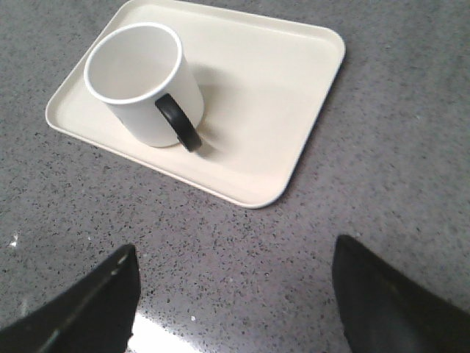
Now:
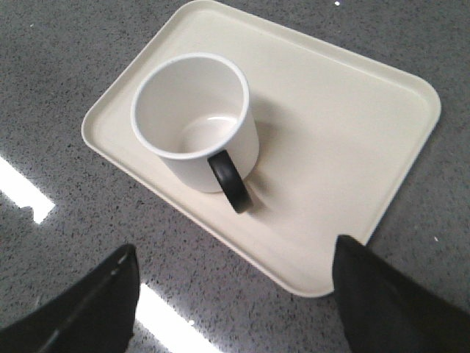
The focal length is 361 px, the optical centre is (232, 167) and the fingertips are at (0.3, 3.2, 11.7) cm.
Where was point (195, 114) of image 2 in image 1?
[143, 81]
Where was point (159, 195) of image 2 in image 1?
[123, 156]
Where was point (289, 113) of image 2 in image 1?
[226, 74]
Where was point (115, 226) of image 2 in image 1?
[86, 190]
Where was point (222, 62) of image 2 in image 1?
[160, 28]
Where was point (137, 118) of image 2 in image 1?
[91, 78]
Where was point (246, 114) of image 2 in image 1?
[182, 60]
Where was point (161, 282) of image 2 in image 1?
[133, 226]
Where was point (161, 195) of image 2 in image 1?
[124, 155]
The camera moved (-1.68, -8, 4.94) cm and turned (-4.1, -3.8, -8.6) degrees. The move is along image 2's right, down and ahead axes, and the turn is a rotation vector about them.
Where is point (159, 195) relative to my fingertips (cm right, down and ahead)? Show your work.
Match in image 1: (123, 156)
Lens distortion: small
Without the rotation = (123, 156) rotated by (4.1, 3.8, 8.6) degrees = (153, 116)
Shift in y = 116 - 195 = -79 px
Pixels from centre = 116 - 167 = -51 px
Depth = (focal length × move down - pixels from centre × move ahead) / shift = (361 × (-8) - (-51) × 4.94) / (-79) = (-2888 - (-251.94)) / (-79) = -2636.06 / (-79) = 33.4 cm
Right of the camera = (x - centre x) × depth / focal length = (159 - 232) × 33.4 / 361 = -6.8 cm
Down from the camera = (y - centre y) × depth / focal length = (195 - 167) × 33.4 / 361 = 2.6 cm
From the fingertips = (right, down, depth) - fingertips = (-6.8, 2.6, 33.4) - (0.3, 3.2, 11.7) = (-7.1, -0.6, 21.7) cm
Between the fingers? no
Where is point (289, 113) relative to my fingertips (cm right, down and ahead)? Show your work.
Match in image 1: (226, 74)
Lens distortion: small
Without the rotation = (226, 74) rotated by (4.1, 3.8, 8.6) degrees = (266, 48)
Shift in y = 48 - 113 = -65 px
Pixels from centre = 48 - 167 = -119 px
Depth = (focal length × move down - pixels from centre × move ahead) / shift = (361 × (-8) - (-119) × 4.94) / (-65) = (-2888 - (-587.86)) / (-65) = -2300.14 / (-65) = 35.4 cm
Right of the camera = (x - centre x) × depth / focal length = (289 - 232) × 35.4 / 361 = 5.6 cm
Down from the camera = (y - centre y) × depth / focal length = (113 - 167) × 35.4 / 361 = -5.3 cm
From the fingertips = (right, down, depth) - fingertips = (5.6, -5.3, 35.4) - (0.3, 3.2, 11.7) = (5.3, -8.5, 23.7) cm
Between the fingers? no
